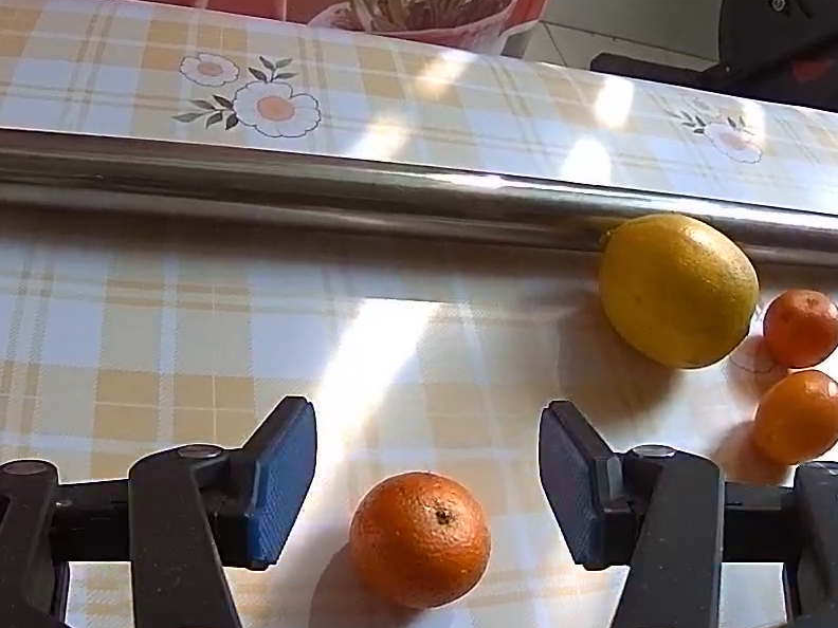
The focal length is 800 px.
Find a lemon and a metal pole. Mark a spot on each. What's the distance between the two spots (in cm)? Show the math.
Lemon: at (678, 289), depth ≈ 27.0 cm
Metal pole: at (219, 184), depth ≈ 26.6 cm
Gap in the image plane ≈ 16.4 cm
Depth gap = 27.0 − 26.6 = 0.4 cm
Straight-line distance = √(gap in the image plane² + depth gap²) = √(16.4² + 0.4²) = 16.4 cm
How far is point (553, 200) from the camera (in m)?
0.306
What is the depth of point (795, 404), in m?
0.265
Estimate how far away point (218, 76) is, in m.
0.347
